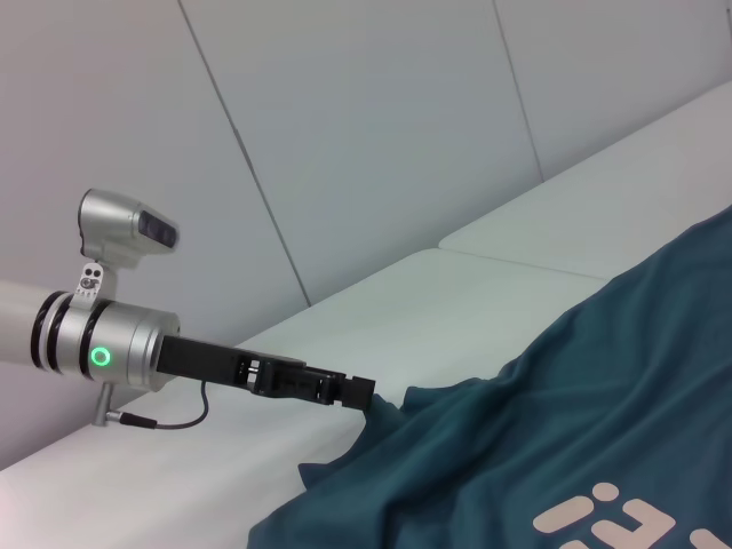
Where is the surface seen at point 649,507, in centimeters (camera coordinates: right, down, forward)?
(14.1, 11.7, 35.6)

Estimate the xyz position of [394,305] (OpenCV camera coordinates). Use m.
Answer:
(0.024, 0.031, 0.753)

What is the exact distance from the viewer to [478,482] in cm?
41.5

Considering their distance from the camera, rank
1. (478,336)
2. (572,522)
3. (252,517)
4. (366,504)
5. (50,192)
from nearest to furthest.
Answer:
(572,522)
(366,504)
(252,517)
(478,336)
(50,192)

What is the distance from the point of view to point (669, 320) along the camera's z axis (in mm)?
511

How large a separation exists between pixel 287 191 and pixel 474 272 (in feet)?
0.848

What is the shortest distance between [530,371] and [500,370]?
0.103ft

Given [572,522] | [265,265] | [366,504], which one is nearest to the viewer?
[572,522]

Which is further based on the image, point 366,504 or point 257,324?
point 257,324

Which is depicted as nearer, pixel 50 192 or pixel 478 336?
pixel 478 336

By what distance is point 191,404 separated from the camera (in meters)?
0.712

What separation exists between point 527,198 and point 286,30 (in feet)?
1.231

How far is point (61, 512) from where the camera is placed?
595 mm

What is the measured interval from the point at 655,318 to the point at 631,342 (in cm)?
3.4

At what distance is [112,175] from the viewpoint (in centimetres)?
76.5

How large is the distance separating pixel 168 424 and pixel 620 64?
789 mm

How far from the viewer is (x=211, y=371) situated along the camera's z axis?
0.447m

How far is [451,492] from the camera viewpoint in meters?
0.418

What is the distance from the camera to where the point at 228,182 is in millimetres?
822

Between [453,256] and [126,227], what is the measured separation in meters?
0.458

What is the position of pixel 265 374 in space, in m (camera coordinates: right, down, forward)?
(-0.069, 0.063, 0.448)

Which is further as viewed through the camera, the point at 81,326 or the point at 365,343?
the point at 365,343

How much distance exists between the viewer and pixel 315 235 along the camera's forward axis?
34.65 inches
